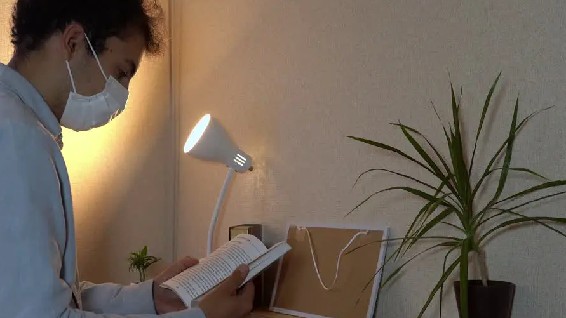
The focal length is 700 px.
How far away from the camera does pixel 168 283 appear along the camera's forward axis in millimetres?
1499

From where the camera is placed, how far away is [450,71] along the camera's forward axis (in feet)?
5.18

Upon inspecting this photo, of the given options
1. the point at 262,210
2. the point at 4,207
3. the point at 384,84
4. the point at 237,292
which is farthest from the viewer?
the point at 262,210

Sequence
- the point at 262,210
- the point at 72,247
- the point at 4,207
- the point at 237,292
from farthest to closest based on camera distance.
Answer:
the point at 262,210 > the point at 237,292 > the point at 72,247 > the point at 4,207

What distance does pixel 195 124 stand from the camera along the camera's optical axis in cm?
236

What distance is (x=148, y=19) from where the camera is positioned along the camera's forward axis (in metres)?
1.46

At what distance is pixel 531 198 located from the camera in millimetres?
1427

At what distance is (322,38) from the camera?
1.89 m

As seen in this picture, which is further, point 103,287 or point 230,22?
point 230,22

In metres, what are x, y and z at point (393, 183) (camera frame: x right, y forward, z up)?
(0.26, 1.68, -0.06)

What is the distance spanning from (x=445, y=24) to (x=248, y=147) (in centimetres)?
75

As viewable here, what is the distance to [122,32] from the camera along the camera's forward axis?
1.38 meters

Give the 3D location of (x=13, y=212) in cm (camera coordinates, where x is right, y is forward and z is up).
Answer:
(-41, 103, -8)

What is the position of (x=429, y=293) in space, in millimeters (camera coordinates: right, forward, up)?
(327, 1588, -303)

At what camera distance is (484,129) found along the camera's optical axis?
151 centimetres

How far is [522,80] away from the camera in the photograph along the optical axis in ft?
4.76

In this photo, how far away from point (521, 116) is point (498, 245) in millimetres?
270

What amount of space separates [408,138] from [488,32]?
311mm

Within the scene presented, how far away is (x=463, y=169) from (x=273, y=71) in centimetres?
81

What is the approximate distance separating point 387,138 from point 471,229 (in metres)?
0.39

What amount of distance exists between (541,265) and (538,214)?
0.10m

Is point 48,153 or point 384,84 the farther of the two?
point 384,84

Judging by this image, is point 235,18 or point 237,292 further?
point 235,18
